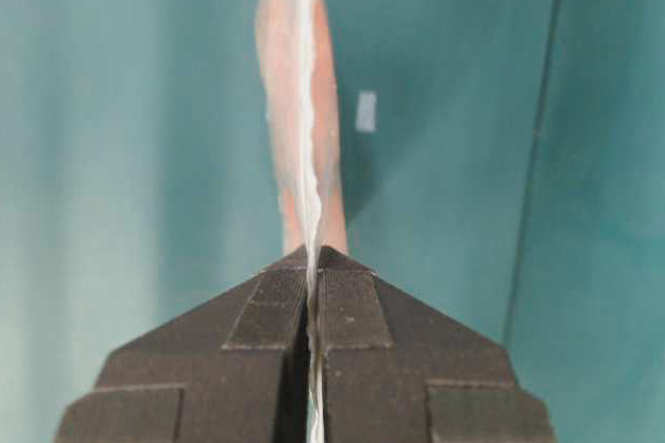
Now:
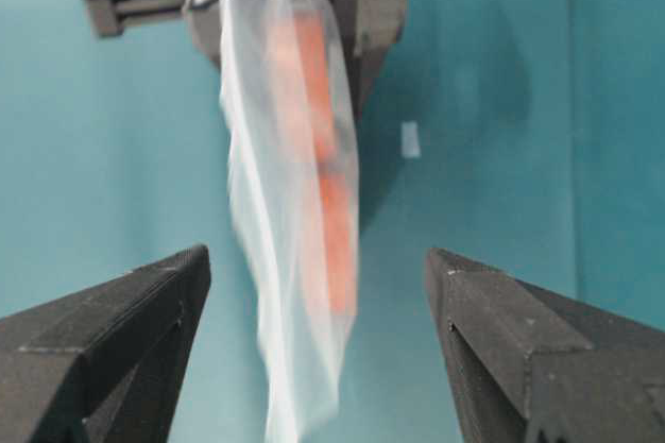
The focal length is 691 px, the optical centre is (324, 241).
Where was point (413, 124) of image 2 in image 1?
[372, 96]
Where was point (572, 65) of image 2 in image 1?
[547, 58]
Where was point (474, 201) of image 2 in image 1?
[422, 186]
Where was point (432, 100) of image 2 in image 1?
[396, 72]
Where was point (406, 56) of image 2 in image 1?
[375, 19]
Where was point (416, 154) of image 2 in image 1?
[370, 128]
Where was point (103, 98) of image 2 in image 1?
[22, 9]
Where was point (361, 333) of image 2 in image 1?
hidden
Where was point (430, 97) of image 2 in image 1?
[394, 68]
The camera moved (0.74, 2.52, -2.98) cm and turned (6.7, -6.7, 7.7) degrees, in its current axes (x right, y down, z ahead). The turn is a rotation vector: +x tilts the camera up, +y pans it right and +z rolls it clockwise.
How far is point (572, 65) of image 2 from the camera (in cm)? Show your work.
Match in image 1: (547, 58)
Lens distortion: small
Without the rotation = (547, 58) rotated by (-6.7, 6.7, -7.7) degrees = (610, 102)
Disparity in x = 610 - 572 = 38 px
Pixels from centre = 610 - 324 = 286 px
Depth = (focal length * move right - pixels from centre * move ahead) / disparity = (691 * 0.74 - 286 * (-2.98)) / 38 = (511.34 - (-852.28)) / 38 = 1363.62 / 38 = 35.9 cm
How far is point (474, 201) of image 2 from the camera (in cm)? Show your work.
Match in image 1: (422, 186)
Lens distortion: small
Without the rotation = (422, 186) rotated by (-6.7, 6.7, -7.7) degrees = (503, 248)
Disparity in y = 248 - 201 = 47 px
Pixels from centre = 248 - 241 = 7 px
Depth = (focal length * move down - pixels from centre * move ahead) / disparity = (691 * 2.52 - 7 * (-2.98)) / 47 = (1741.32 - (-20.86)) / 47 = 1762.18 / 47 = 37.5 cm
